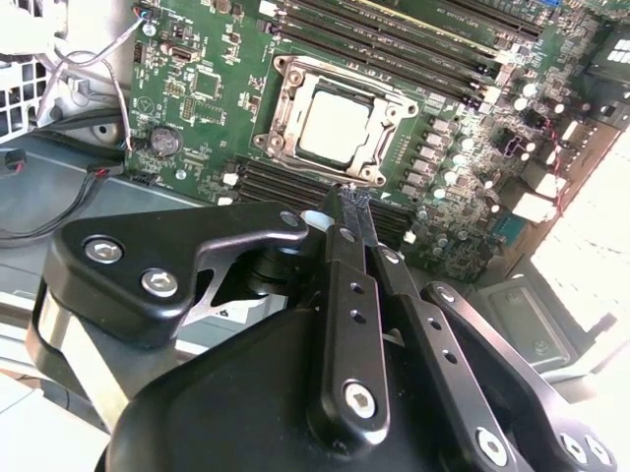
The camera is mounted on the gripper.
The estimated distance from the cpu cover at pixel [285, 102] to the surface at [317, 311] is 20.4 centimetres.
Measured from the camera, the closer of the surface at [431, 425] and the cpu cover at pixel [285, 102] is the surface at [431, 425].
From the camera, the surface at [532, 314] is more distant than the surface at [65, 314] by 17.0 centimetres.
Going straight from the surface at [65, 314] to the surface at [486, 68] covers 26.1 centimetres.
Comparing how far the surface at [317, 311] and the surface at [486, 68] are from the camera, the nearer is the surface at [317, 311].
